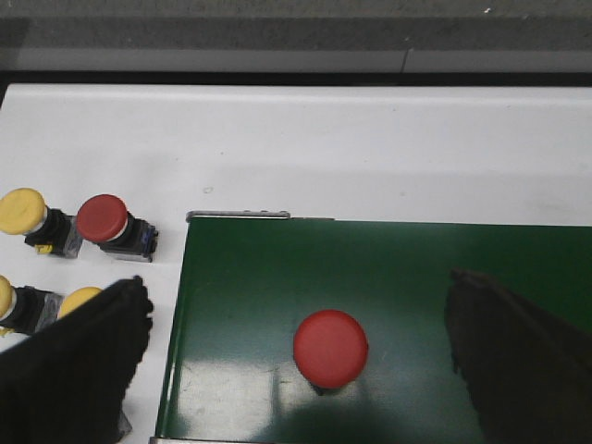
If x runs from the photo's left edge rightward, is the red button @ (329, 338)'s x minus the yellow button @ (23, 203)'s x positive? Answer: yes
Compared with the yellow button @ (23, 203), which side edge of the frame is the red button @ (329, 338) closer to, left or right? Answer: right
